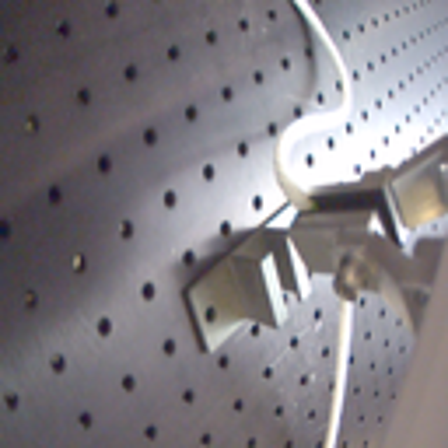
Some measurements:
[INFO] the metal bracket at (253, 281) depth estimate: 0.182 metres
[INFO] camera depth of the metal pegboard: 0.164 metres
